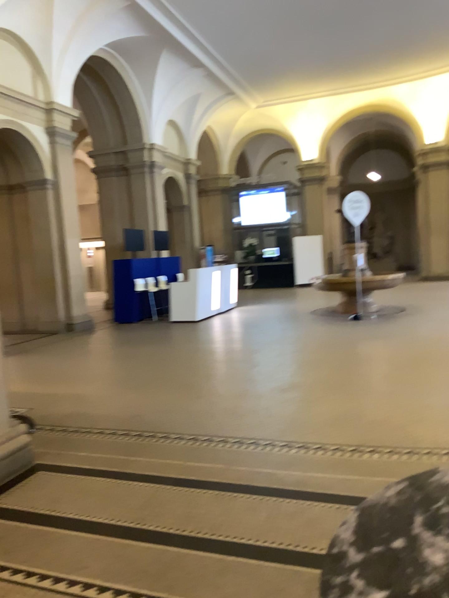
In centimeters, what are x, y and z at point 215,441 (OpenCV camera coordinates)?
(-6, 115, 380)

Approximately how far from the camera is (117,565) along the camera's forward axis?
2.33 m

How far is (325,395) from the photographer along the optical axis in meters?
4.72

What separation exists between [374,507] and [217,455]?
3.06 m

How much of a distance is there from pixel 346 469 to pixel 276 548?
0.95m

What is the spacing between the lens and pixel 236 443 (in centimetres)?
372

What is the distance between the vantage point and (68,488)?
3.16 m

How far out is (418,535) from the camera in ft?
1.81

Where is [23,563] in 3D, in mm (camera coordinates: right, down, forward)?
(-963, 1304, 2375)

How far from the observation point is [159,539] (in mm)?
2504

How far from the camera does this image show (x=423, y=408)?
4.11m

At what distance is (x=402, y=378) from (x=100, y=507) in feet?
10.8

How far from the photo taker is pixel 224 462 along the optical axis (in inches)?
134

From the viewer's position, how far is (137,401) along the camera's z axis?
482 cm

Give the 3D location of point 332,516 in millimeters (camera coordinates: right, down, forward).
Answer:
(577, 1190, 2621)
